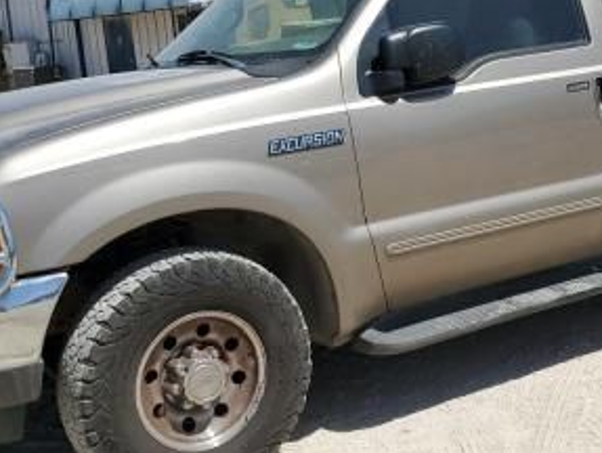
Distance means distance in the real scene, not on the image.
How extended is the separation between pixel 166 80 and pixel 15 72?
92.3ft

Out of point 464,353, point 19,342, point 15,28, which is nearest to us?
point 19,342

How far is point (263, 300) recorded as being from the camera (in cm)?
403

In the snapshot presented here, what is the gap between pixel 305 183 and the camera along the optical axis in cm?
412

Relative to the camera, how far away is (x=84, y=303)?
3936 mm

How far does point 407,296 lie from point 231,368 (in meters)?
0.79

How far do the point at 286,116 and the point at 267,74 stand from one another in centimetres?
26

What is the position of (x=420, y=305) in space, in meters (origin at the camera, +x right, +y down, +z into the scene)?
(0.47, 0.31, 4.57)

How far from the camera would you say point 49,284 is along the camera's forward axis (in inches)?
146

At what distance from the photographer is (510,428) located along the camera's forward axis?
4.42m

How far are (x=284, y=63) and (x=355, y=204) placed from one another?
0.61 meters

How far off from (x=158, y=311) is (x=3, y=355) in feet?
1.64

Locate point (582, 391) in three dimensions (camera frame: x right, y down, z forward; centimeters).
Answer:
(116, 68, 471)

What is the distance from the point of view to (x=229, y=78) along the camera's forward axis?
4.28m

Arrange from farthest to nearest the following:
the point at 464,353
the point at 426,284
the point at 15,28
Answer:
the point at 15,28 → the point at 464,353 → the point at 426,284

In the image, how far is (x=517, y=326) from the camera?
5699mm

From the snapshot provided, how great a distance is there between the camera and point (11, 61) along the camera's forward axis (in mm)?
31594

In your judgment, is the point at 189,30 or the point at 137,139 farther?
the point at 189,30

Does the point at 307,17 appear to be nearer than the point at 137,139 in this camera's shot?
No

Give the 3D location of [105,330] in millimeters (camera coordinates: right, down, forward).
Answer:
(-622, 332, 3786)

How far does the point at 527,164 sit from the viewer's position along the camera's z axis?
458cm

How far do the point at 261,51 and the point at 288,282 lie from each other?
3.17 feet
